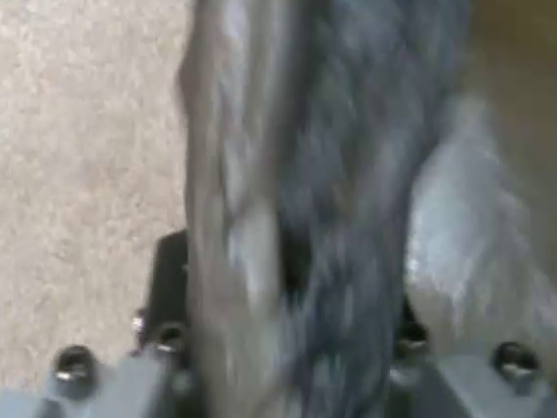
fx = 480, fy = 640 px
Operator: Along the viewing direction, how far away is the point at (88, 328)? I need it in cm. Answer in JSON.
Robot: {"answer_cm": 25.9}
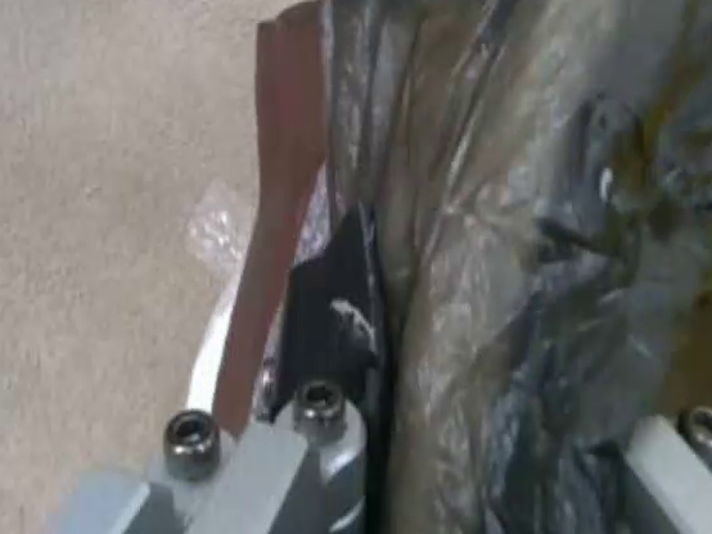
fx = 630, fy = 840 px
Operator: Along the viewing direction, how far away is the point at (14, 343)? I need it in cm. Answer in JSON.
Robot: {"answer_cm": 34.4}
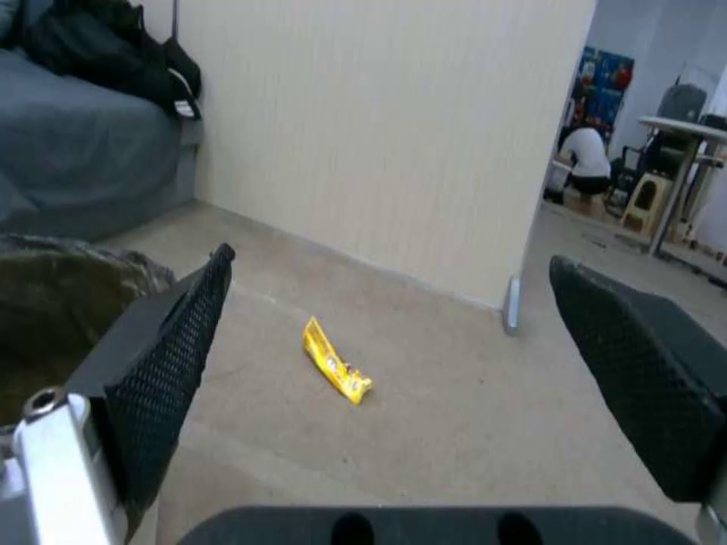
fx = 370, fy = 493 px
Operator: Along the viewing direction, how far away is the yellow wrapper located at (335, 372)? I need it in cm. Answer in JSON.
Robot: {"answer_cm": 78.6}
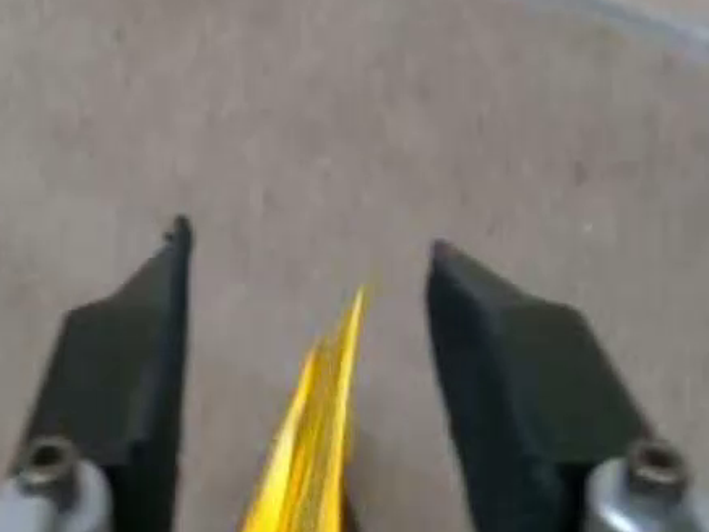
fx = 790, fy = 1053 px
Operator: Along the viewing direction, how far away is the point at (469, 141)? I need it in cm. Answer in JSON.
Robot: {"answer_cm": 45.9}
